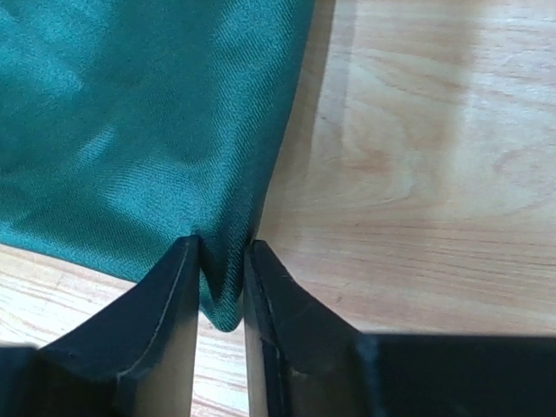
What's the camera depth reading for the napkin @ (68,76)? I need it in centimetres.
15.9 cm.
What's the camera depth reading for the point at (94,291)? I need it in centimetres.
19.8 cm.
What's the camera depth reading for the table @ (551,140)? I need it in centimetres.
13.9 cm.
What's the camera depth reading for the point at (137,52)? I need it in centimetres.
15.2 cm.
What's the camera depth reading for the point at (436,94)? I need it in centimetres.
14.1 cm.
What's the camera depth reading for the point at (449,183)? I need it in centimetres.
14.9 cm.
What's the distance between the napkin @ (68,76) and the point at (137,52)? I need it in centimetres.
2.5 cm.
